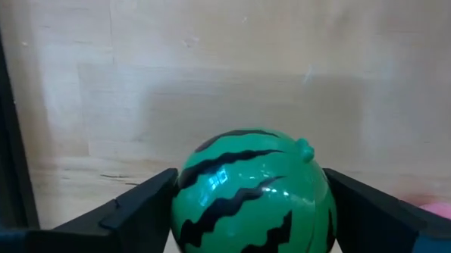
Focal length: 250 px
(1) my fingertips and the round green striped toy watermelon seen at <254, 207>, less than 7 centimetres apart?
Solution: yes
